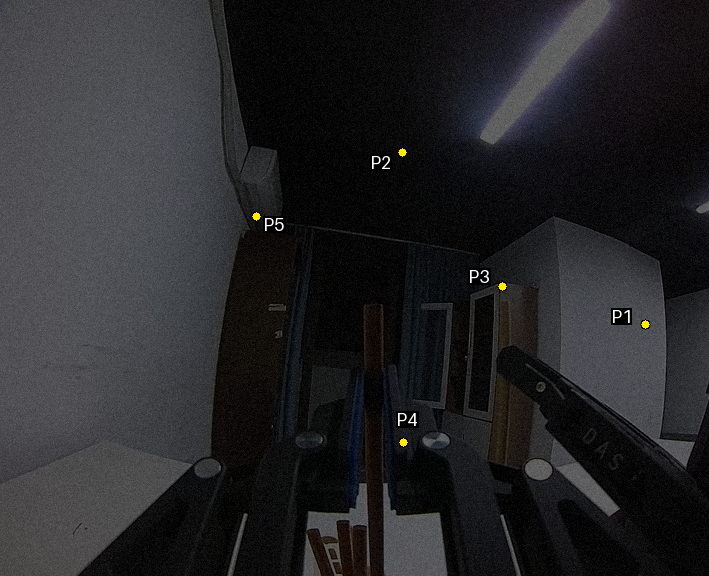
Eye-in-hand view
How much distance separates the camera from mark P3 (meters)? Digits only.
2.29
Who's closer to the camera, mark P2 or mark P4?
mark P4
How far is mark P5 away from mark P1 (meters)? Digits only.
3.60
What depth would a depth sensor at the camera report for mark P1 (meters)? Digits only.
2.11
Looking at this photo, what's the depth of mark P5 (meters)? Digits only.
2.47
